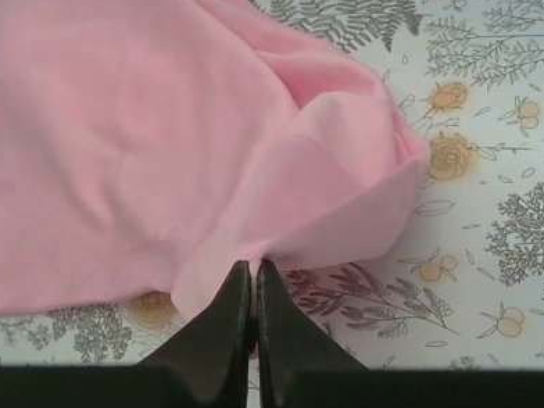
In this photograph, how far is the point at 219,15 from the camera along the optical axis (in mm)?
389

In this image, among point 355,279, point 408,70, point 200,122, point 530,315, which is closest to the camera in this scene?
point 530,315

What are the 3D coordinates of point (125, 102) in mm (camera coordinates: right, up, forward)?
(-115, 80, 426)

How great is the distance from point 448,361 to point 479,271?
50 mm

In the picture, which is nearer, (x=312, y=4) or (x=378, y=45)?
(x=378, y=45)

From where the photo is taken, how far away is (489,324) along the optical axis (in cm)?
28.1

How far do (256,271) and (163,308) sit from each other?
0.778 feet

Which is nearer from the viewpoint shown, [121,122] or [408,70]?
[408,70]

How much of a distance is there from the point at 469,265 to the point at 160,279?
0.19 m

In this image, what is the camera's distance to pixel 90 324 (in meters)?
0.38

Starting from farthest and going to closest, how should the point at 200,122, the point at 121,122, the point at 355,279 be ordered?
the point at 121,122, the point at 200,122, the point at 355,279

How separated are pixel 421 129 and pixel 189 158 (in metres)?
0.15

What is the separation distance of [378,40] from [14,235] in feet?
1.03

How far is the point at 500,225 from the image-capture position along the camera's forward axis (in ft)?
0.96

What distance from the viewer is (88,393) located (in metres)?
0.03

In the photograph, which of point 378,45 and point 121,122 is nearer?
point 378,45

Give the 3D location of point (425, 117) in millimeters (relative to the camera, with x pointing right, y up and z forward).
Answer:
(92, 52, 328)

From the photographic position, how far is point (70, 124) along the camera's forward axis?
1.454ft

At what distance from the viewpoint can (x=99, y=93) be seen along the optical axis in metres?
0.44

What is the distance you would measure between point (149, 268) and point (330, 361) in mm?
302

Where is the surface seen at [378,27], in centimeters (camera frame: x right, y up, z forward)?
(7.0, 11.7, 36.0)

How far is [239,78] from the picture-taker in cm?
36.1

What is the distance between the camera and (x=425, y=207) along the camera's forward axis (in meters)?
0.31
